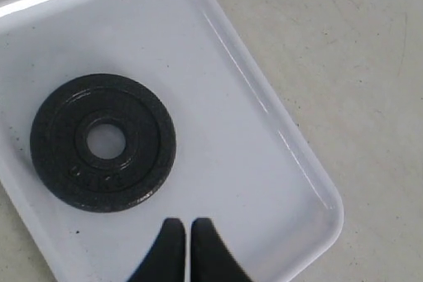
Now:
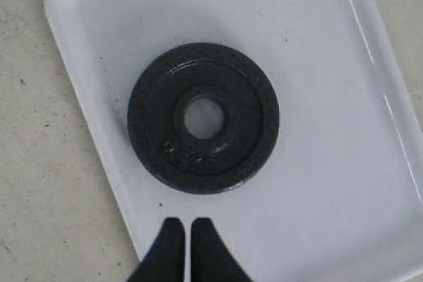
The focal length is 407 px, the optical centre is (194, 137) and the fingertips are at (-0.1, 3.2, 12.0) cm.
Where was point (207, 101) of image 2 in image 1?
[106, 125]
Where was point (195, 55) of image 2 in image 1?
[87, 85]
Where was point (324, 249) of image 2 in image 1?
[240, 243]
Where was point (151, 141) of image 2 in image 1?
[58, 168]
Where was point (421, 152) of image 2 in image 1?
[301, 143]
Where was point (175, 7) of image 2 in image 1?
[63, 50]
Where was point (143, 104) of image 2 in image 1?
[44, 135]
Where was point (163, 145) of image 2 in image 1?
[70, 170]
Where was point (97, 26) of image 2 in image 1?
out of view
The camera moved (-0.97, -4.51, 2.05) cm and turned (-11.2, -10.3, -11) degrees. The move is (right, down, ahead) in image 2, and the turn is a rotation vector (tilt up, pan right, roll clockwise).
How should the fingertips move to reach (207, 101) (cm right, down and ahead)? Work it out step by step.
In image 1: (106, 125)
Lens distortion: small
Without the rotation = (106, 125) rotated by (11.2, 10.3, 11) degrees = (190, 35)
Shift in y = 35 - 101 = -66 px
Pixels from centre = 35 - 137 = -102 px
Depth = (focal length * move down - pixels from centre * move ahead) / shift = (407 * (-4.51) - (-102) * 2.05) / (-66) = (-1835.57 - (-209.1)) / (-66) = -1626.47 / (-66) = 24.6 cm
Right of the camera = (x - centre x) * depth / focal length = (207 - 194) * 24.6 / 407 = 0.8 cm
Down from the camera = (y - centre y) * depth / focal length = (101 - 137) * 24.6 / 407 = -2.2 cm
Offset = (right, down, depth) - fingertips = (0.8, -2.2, 24.6) - (-0.1, 3.2, 12.0) = (0.9, -5.4, 12.6) cm
Is that point where the fingertips would close? no
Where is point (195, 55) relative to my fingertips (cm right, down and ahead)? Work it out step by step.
In image 1: (87, 85)
Lens distortion: small
Without the rotation = (87, 85) rotated by (11.2, 10.3, 11) degrees = (179, -9)
Shift in y = -9 - 55 = -64 px
Pixels from centre = -9 - 137 = -146 px
Depth = (focal length * move down - pixels from centre * move ahead) / shift = (407 * (-4.51) - (-146) * 2.05) / (-64) = (-1835.57 - (-299.3)) / (-64) = -1536.27 / (-64) = 24.0 cm
Right of the camera = (x - centre x) * depth / focal length = (195 - 194) * 24.0 / 407 = 0.1 cm
Down from the camera = (y - centre y) * depth / focal length = (55 - 137) * 24.0 / 407 = -4.8 cm
Offset = (right, down, depth) - fingertips = (0.1, -4.8, 24.0) - (-0.1, 3.2, 12.0) = (0.2, -8.0, 12.0) cm
Is that point where the fingertips would close? no
